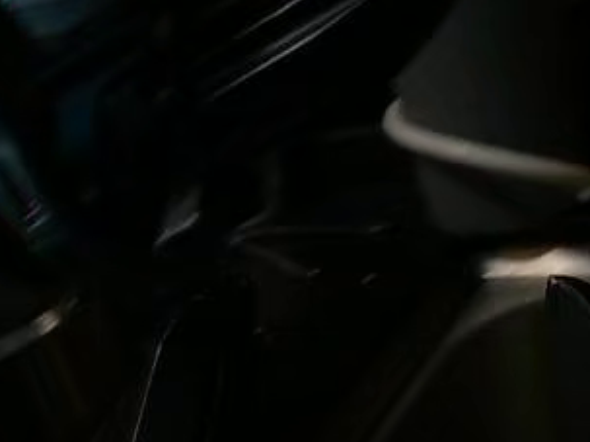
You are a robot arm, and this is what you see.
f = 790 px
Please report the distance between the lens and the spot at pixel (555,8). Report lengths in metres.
0.421 meters

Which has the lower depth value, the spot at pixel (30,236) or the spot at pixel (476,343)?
the spot at pixel (30,236)

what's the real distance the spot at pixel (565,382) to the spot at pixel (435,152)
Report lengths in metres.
0.355 meters

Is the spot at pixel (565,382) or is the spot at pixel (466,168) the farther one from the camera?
the spot at pixel (466,168)

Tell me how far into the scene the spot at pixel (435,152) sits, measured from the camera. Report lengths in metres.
0.446 meters

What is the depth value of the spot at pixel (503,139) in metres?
0.439 meters

